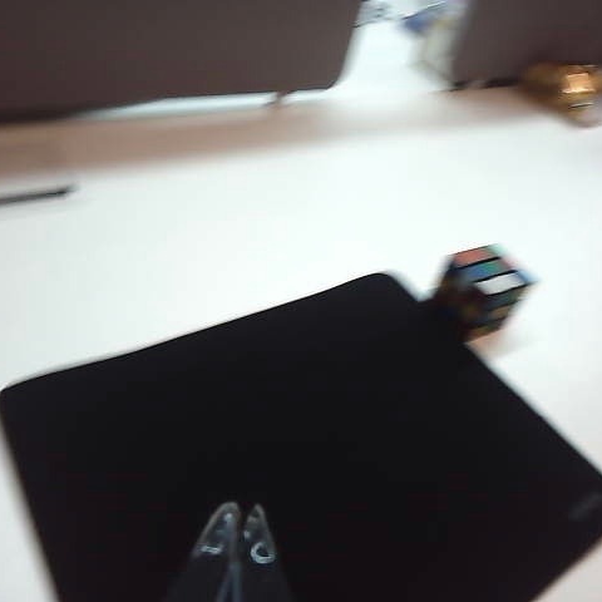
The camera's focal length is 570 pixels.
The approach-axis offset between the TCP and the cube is 364 millimeters.
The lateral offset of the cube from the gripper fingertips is 163 millimeters to the right.
